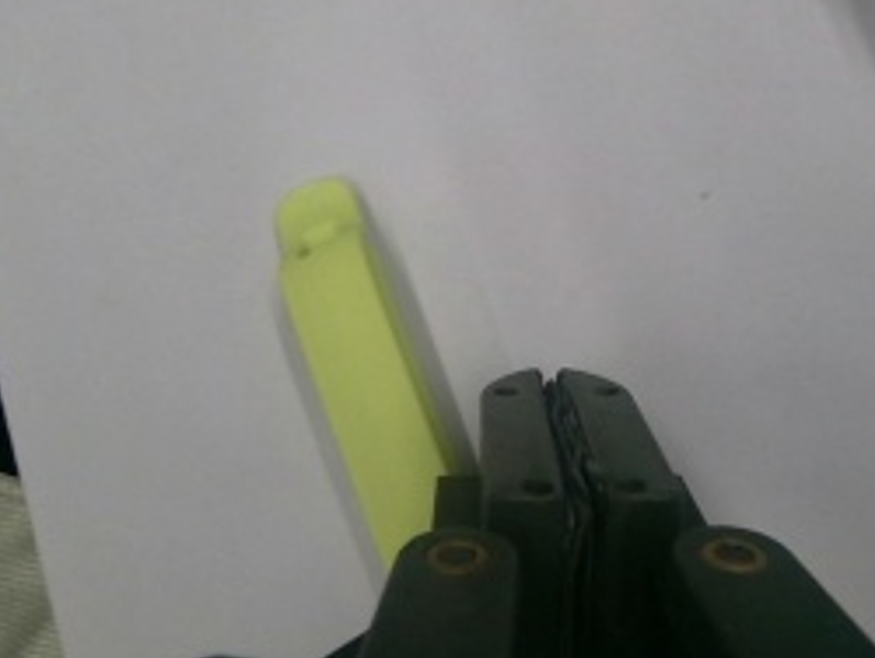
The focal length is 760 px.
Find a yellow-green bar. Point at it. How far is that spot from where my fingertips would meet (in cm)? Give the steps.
Where the fingertips would meet: at (542, 429), depth ~ 11.2 cm
Yellow-green bar: at (341, 306), depth ~ 11.0 cm
Ahead = object depth - fingertip depth = 11.0 - 11.2 = -0.2 cm
Right of the fingertips ~ -2.9 cm
Down from the fingertips ~ -1.8 cm
Straight-line distance = sqrt(ahead**2 + right**2 + down**2) = sqrt((-0.2)**2 + (-2.9)**2 + (-1.8)**2) = 3.4 cm
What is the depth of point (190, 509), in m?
0.117
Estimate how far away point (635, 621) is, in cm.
7.3
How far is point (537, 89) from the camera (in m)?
0.118
